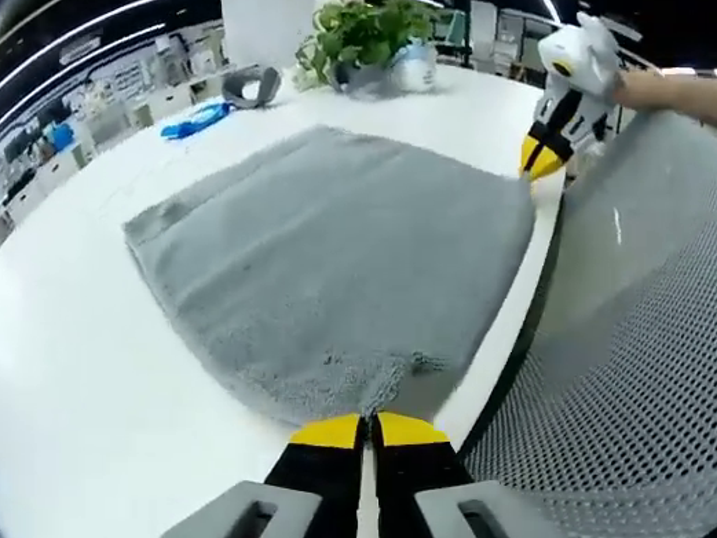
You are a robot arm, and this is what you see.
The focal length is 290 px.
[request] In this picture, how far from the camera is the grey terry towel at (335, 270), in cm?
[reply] 21.0 cm.
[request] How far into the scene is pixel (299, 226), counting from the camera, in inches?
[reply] 9.8 in.
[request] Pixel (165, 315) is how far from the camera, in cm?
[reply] 19.0 cm.
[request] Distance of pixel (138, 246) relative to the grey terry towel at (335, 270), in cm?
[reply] 22.7 cm.
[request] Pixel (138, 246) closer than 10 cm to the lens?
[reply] No.
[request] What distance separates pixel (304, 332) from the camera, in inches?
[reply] 6.8 in.
